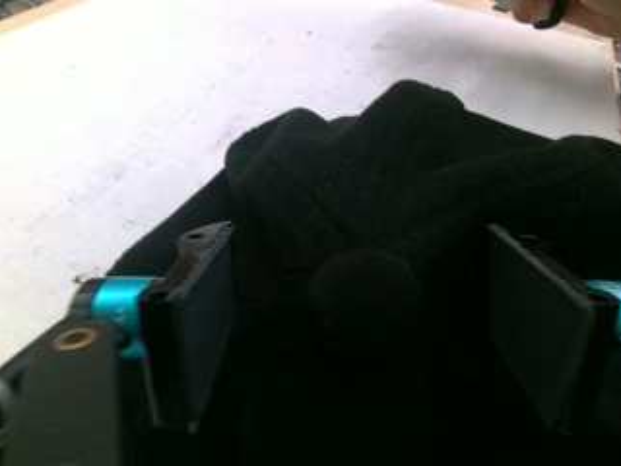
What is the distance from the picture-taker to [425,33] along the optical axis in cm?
42.9

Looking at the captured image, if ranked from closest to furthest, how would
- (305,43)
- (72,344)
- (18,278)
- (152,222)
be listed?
1. (72,344)
2. (18,278)
3. (152,222)
4. (305,43)

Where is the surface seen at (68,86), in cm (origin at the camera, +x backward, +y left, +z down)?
(-31.7, 18.1, -11.0)

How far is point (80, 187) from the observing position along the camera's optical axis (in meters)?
0.246

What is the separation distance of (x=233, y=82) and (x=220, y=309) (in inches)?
11.16

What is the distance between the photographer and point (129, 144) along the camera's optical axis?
0.275 m

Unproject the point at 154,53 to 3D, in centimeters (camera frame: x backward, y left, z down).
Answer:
(-36.0, 13.3, -15.3)

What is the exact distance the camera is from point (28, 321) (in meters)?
0.187

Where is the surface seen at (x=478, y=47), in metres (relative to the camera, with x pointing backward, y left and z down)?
(-0.417, -0.168, -0.185)

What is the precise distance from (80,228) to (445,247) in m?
0.197

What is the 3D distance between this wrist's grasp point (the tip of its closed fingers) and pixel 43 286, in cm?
16.3

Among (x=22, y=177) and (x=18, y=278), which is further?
(x=22, y=177)

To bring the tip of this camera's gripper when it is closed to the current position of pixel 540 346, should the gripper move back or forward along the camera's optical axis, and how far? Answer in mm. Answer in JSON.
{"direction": "back", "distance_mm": 33}

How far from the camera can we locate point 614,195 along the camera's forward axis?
108 mm

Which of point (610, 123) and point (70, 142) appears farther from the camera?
point (610, 123)

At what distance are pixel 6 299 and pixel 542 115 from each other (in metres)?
0.380

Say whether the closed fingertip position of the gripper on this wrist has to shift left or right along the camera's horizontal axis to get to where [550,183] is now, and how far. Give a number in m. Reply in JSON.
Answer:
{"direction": "right", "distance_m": 0.052}

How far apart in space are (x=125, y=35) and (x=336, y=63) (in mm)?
192

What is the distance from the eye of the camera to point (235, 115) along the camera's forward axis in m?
0.305

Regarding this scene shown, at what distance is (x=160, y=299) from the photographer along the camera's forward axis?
71 millimetres

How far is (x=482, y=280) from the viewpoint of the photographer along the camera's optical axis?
0.367ft

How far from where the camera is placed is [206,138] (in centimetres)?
28.4

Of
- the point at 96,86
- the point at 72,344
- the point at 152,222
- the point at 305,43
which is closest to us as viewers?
the point at 72,344

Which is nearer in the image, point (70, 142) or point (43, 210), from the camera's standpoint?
point (43, 210)

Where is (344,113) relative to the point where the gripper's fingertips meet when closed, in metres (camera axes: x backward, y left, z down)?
(-0.203, -0.014, -0.097)

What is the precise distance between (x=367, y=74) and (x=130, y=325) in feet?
1.093

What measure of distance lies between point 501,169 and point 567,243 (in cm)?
2.7
